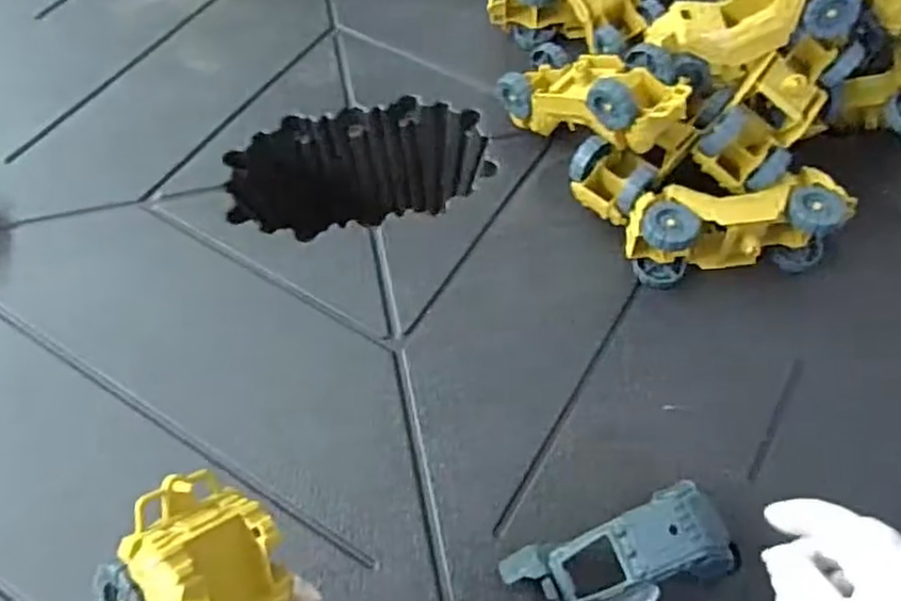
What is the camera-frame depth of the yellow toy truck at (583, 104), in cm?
56.9
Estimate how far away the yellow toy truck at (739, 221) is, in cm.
54.8
